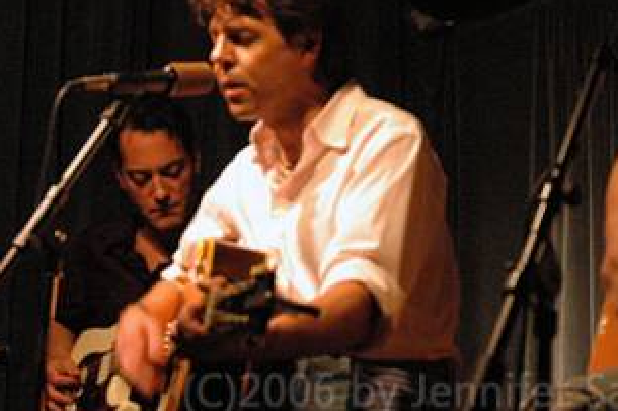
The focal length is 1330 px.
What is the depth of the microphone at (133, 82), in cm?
338.9
